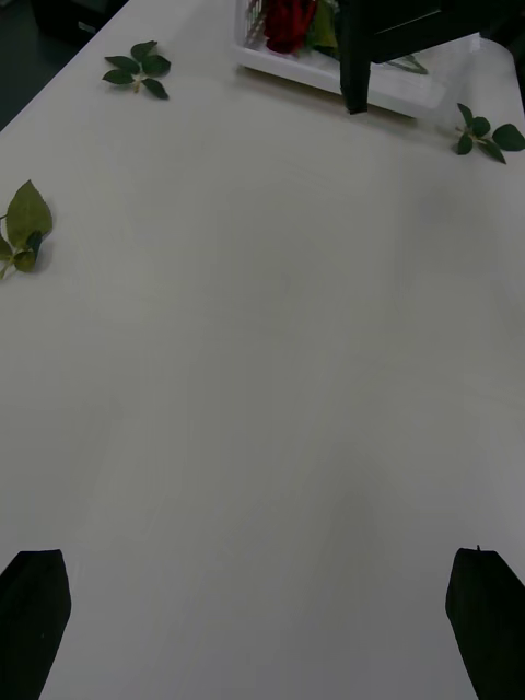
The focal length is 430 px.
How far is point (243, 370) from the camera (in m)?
0.410
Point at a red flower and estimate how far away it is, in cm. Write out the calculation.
Location: (284, 25)
Edges: (265, 26), (308, 26)
Size in pixels = 308 - 265 = 43 px
True size ≈ 7.0 cm
Depth = focal length · true size / size in pixels = 430 · 7.0 / 43 = 70.0 cm
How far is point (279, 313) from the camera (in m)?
0.450
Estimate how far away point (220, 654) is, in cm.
29.5
